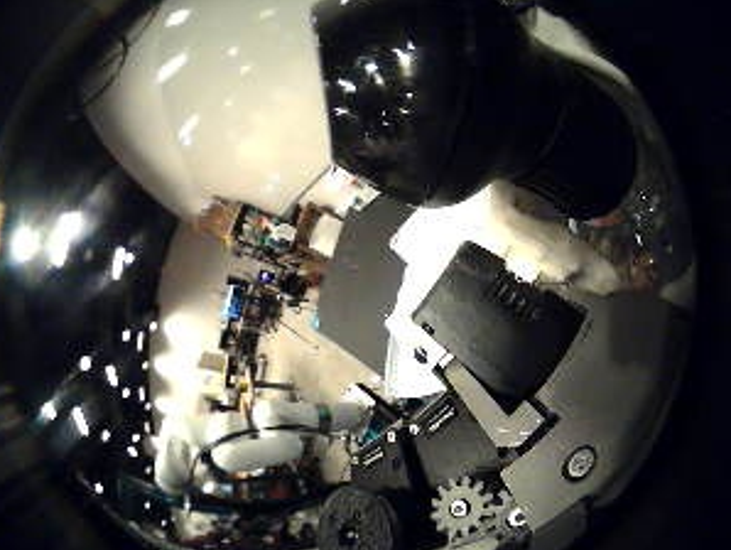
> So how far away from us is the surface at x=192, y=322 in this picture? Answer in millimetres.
3762 millimetres
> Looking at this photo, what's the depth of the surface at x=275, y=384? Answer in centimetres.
219.2 centimetres
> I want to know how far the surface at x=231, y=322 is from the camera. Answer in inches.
173.7 inches
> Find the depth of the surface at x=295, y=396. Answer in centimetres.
229.2 centimetres
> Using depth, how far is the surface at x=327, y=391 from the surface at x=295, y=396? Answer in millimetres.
877 millimetres
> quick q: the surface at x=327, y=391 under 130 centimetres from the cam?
no
